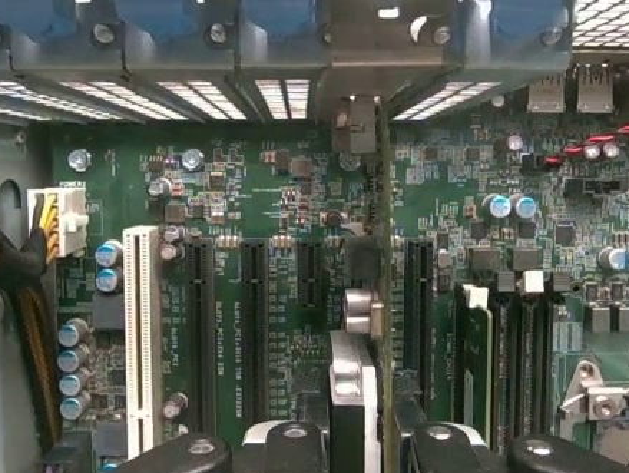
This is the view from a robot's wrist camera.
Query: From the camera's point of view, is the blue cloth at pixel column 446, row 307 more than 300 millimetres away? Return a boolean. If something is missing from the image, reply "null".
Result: null
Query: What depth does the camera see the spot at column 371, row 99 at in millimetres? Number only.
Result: 149
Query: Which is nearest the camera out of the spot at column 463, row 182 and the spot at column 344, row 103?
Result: spot at column 344, row 103
